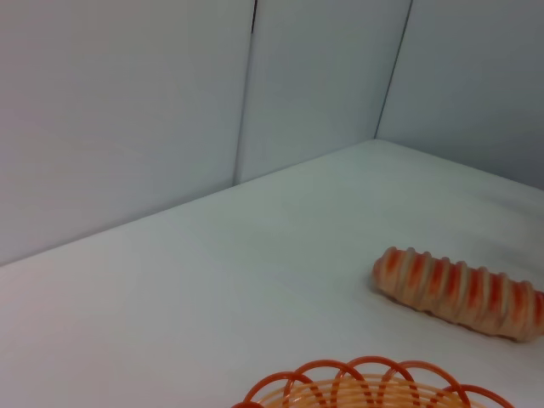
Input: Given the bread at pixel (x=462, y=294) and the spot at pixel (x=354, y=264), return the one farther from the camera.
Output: The spot at pixel (x=354, y=264).
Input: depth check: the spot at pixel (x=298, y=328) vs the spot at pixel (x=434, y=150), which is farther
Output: The spot at pixel (x=434, y=150).
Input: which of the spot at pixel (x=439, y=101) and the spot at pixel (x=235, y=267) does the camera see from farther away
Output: The spot at pixel (x=439, y=101).
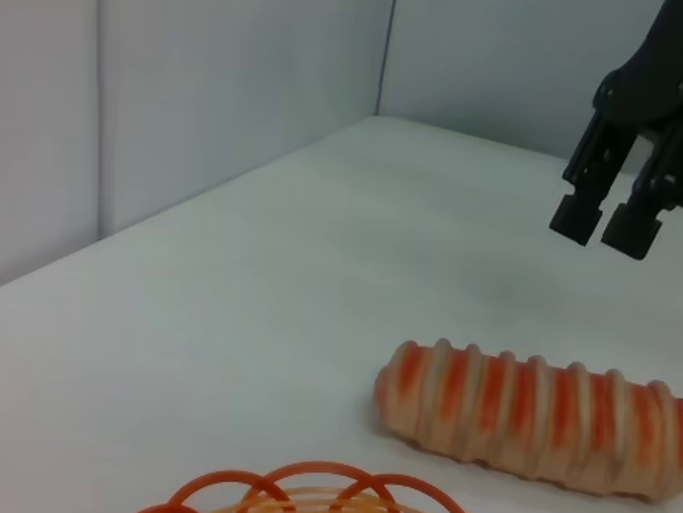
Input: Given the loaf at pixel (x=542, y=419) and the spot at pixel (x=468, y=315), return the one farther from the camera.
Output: The spot at pixel (x=468, y=315).
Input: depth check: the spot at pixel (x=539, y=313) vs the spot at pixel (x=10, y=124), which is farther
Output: The spot at pixel (x=539, y=313).
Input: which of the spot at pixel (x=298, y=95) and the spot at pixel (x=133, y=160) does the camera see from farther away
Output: The spot at pixel (x=298, y=95).
